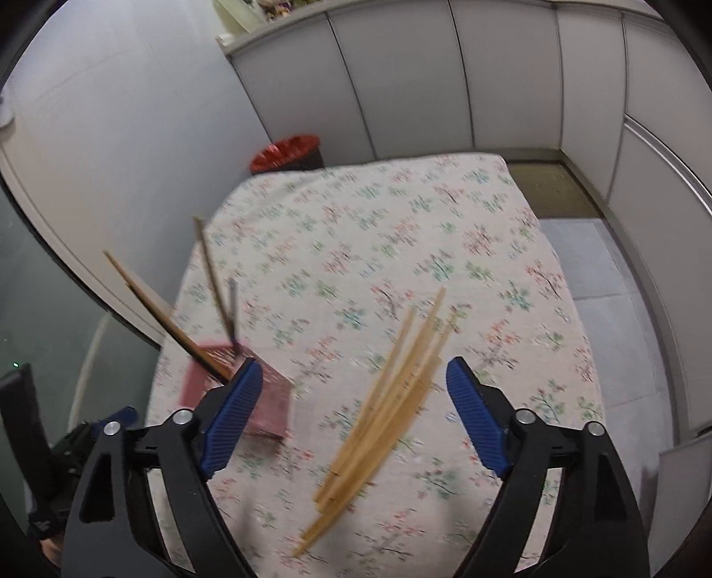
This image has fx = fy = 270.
From the camera's viewpoint, is the point at (216,393) closer in than the point at (390,393)? Yes.
Checking: how far is the point at (367,334) from my camera right now? Reply in plain English. From where the picture was taken, the point at (367,334) is about 31.8 cm away.
From where the camera is, is the point at (212,489) the more distant one compared to the point at (564,212)? No.
Figure out whether the point at (308,133) or the point at (151,277) is nearer the camera. Reply in plain English. In the depth comparison of the point at (151,277) and the point at (308,133), the closer one is the point at (151,277).
Please compute the straight-line distance between the point at (216,393) and the point at (367,334). Reply in plain English. The straight-line distance between the point at (216,393) and the point at (367,334) is 24.4 cm.
